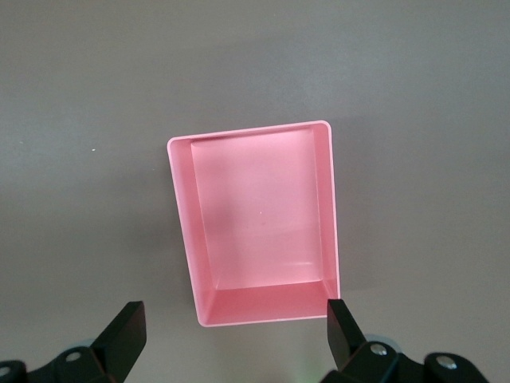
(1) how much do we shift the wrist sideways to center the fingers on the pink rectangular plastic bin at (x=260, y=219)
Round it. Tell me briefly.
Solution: Roughly 2 centimeters right.
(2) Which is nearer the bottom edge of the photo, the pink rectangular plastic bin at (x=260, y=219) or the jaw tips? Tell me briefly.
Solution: The jaw tips are nearer the bottom of the photo than the pink rectangular plastic bin at (x=260, y=219).
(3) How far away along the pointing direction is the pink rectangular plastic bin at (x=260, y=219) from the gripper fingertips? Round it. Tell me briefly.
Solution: 41 centimeters along the approach axis.
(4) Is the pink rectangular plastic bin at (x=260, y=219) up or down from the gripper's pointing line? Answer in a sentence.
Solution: You'd move down.
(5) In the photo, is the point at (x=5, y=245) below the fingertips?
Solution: No.
